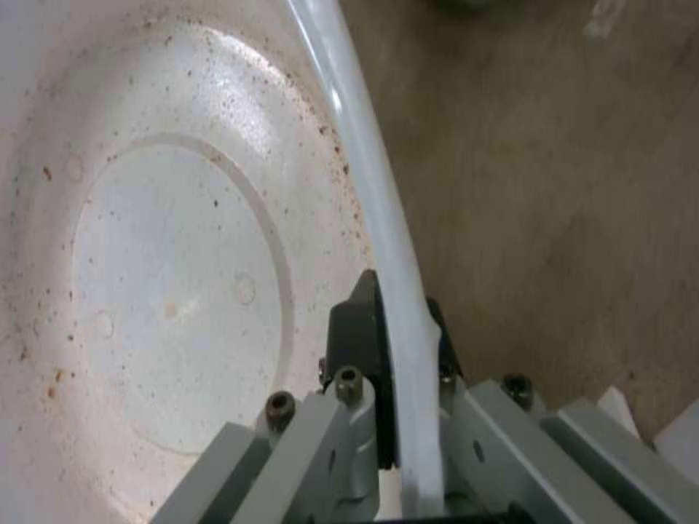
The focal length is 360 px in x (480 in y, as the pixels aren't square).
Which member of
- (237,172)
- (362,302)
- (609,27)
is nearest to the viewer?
(362,302)

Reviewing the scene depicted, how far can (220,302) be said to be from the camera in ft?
0.570

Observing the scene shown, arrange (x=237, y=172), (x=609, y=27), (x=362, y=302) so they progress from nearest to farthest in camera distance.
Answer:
(x=362, y=302)
(x=237, y=172)
(x=609, y=27)

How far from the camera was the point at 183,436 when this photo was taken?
0.182 metres

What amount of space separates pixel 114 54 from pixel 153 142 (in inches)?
1.31

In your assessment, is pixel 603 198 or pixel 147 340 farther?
pixel 603 198

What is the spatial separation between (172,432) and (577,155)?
0.821 metres

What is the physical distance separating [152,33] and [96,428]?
152mm

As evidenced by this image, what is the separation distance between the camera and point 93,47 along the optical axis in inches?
6.38

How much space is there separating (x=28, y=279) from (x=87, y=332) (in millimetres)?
35

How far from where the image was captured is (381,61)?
2.675ft

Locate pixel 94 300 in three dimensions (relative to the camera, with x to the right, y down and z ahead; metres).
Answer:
(-0.132, 0.015, 0.184)

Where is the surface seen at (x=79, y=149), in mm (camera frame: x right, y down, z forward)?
(-134, -42, 175)

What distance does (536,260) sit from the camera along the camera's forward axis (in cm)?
79.6

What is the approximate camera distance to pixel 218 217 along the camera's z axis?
0.170 meters

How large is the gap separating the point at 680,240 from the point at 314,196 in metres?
0.874

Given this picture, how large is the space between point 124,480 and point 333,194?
0.157 meters

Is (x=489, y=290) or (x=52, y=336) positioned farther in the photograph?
(x=489, y=290)

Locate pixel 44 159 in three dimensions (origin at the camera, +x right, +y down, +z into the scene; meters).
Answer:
(-0.149, -0.038, 0.173)

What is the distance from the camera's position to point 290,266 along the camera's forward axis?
0.169 meters

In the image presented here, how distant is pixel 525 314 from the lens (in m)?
0.828

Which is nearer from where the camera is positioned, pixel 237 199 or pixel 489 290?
pixel 237 199

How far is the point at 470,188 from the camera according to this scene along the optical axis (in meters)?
0.812
